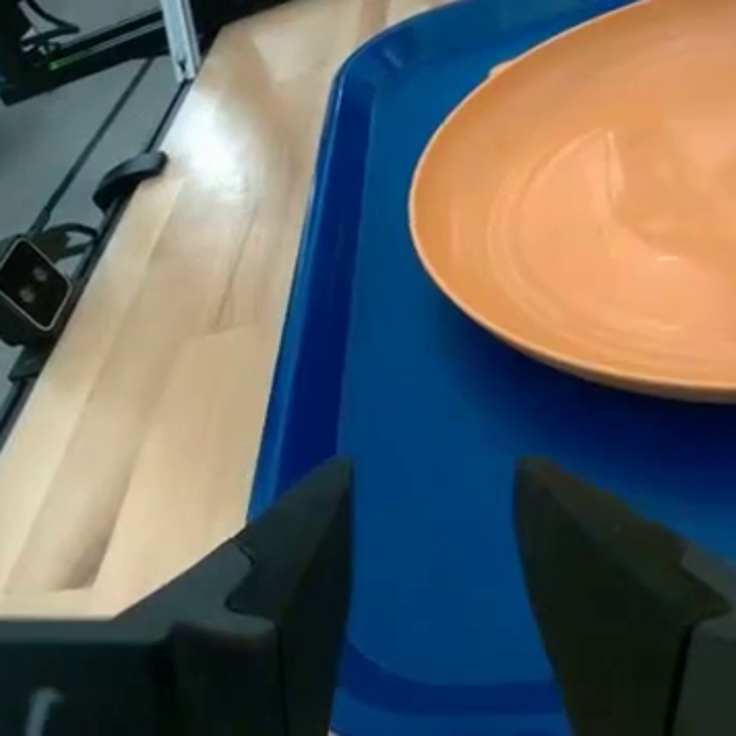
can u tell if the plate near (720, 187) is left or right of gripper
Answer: Right.
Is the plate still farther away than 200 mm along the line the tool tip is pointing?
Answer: No.
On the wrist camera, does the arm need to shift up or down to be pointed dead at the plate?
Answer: Up.
